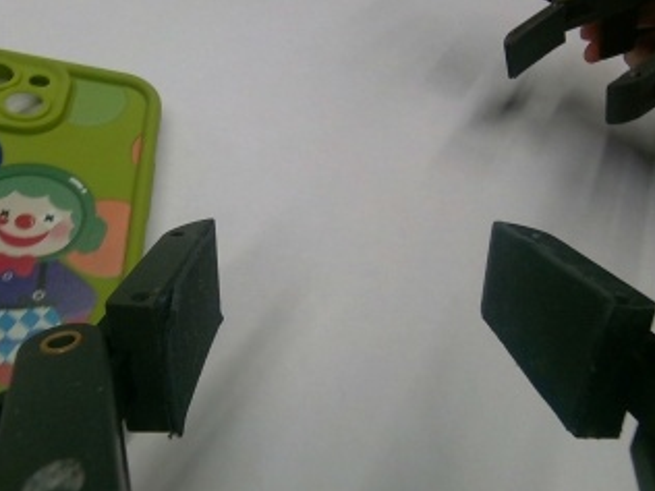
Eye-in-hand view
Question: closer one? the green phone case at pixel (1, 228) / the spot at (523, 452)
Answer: The green phone case at pixel (1, 228).

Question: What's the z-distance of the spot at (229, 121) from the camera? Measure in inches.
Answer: 8.3 in.

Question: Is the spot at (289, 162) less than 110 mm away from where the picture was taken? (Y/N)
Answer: N.

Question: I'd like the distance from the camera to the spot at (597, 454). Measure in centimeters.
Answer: 18.5 cm.

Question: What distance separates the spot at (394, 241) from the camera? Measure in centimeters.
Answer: 20.7 cm.

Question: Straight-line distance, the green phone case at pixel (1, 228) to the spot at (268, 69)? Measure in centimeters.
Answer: 15.4 cm.

